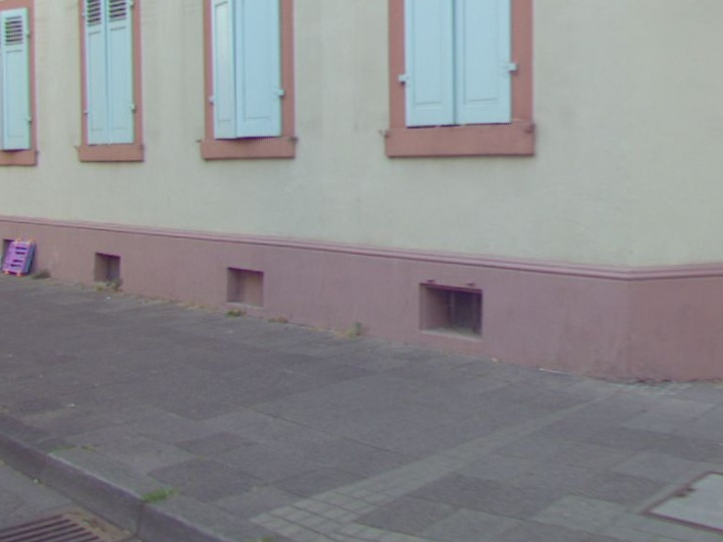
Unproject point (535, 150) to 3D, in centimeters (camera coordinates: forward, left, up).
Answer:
(611, -106, 70)

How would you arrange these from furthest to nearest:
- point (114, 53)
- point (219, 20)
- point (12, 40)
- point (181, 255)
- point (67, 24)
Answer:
point (12, 40), point (67, 24), point (114, 53), point (181, 255), point (219, 20)

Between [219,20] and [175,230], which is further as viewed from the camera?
[175,230]

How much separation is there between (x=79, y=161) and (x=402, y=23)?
548 cm

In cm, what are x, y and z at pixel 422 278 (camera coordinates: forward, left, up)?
(699, -43, -5)

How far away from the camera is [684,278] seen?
552 centimetres

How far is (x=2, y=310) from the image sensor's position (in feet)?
34.7

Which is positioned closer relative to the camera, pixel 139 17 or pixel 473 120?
pixel 473 120

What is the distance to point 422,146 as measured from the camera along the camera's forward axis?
22.8ft

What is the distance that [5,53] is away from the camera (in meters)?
12.8

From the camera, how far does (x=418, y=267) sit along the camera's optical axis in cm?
707

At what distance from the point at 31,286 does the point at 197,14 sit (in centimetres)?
412

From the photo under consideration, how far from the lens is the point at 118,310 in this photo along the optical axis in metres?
10.2

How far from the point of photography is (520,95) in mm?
6174

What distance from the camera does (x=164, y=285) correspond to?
396 inches

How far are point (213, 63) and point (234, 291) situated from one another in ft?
6.27

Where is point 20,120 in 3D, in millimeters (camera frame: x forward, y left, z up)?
(12706, 3902, 1745)

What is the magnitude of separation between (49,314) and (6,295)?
4.89 ft

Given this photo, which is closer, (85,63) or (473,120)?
(473,120)

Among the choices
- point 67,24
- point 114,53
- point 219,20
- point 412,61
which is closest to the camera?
point 412,61

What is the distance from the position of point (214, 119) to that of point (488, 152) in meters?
3.45

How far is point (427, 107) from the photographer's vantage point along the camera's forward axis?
22.6ft

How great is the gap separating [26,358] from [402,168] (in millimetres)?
7276
